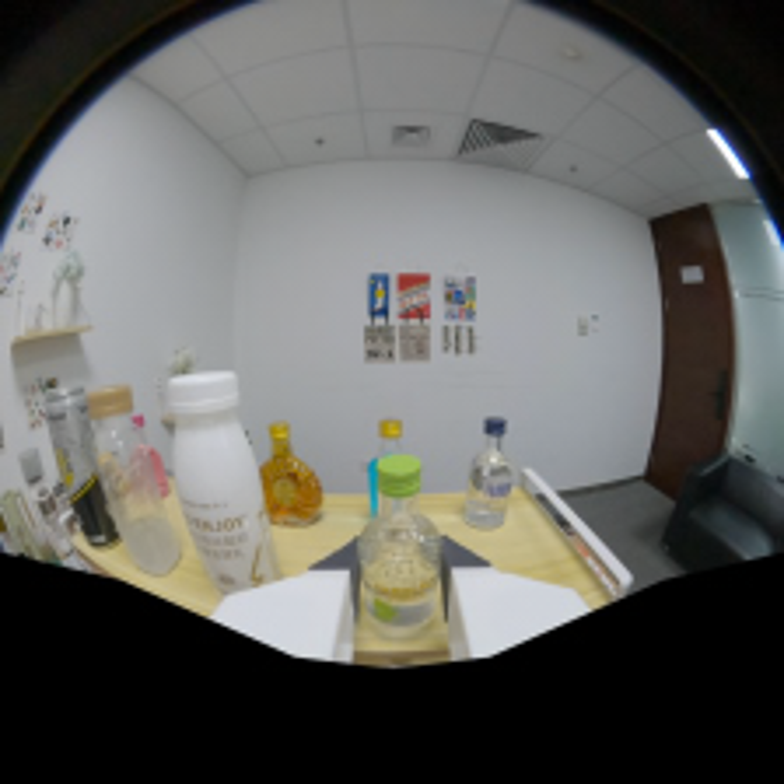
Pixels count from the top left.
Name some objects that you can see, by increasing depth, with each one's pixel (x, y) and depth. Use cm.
1. bottle with yellow cap: [400, 551]; 10.4 cm
2. white plastic bottle: [215, 470]; 12.8 cm
3. clear bottle tan cap: [215, 390]; 12.9 cm
4. clear bottle blue cap: [495, 428]; 23.9 cm
5. bottle with yellow cap: [390, 432]; 23.9 cm
6. bottle with yellow cap: [292, 488]; 24.7 cm
7. red poster: [414, 288]; 186.1 cm

